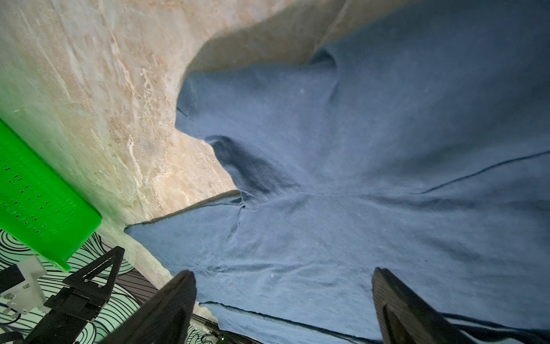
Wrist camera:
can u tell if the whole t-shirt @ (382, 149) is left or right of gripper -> Right
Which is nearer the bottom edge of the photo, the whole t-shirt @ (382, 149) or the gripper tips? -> The gripper tips
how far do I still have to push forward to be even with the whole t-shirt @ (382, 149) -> 1.1 inches
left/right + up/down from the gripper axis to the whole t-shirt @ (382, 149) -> Right: 2.0 inches; up: 2.1 inches
